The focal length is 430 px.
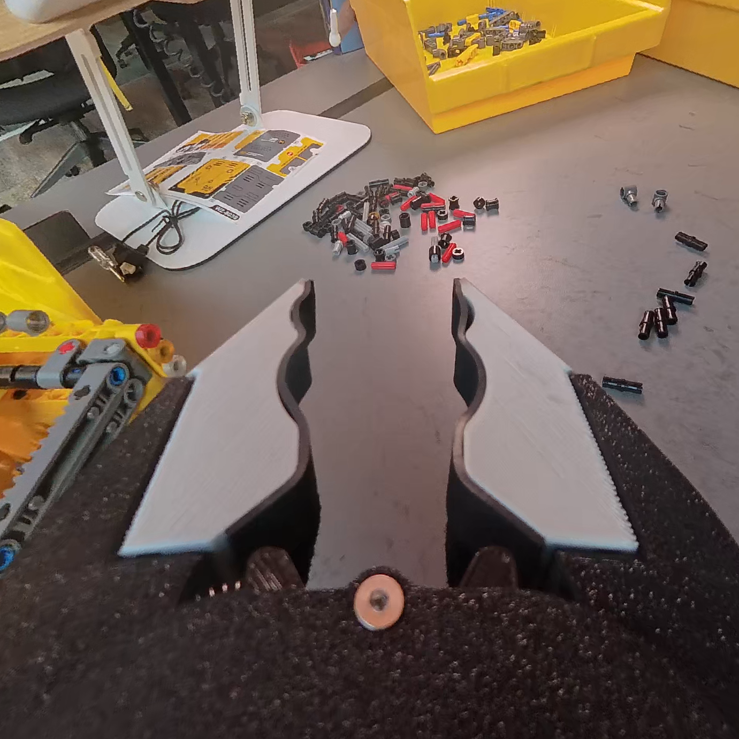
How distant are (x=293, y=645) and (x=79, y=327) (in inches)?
5.17

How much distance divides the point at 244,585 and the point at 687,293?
0.24m

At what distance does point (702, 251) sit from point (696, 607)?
9.48 inches

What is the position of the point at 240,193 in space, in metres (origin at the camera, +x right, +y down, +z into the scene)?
(-0.105, -0.148, 0.348)

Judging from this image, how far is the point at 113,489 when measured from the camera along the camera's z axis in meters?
0.07

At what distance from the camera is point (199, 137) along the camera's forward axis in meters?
0.46

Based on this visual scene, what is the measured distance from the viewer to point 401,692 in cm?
4.8

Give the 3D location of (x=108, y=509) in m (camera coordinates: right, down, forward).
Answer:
(-0.040, 0.021, 0.071)

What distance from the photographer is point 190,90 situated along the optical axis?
2.43 m

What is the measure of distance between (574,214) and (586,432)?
9.27 inches

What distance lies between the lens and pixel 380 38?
1.314ft

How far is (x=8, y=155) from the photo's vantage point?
2.59m

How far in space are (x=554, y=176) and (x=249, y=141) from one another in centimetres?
28.1

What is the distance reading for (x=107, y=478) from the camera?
0.248ft

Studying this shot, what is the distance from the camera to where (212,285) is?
299mm

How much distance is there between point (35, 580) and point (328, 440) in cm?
14.9

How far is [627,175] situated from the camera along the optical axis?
0.28 meters

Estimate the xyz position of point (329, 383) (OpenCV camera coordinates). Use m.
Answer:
(-0.020, 0.005, 0.229)
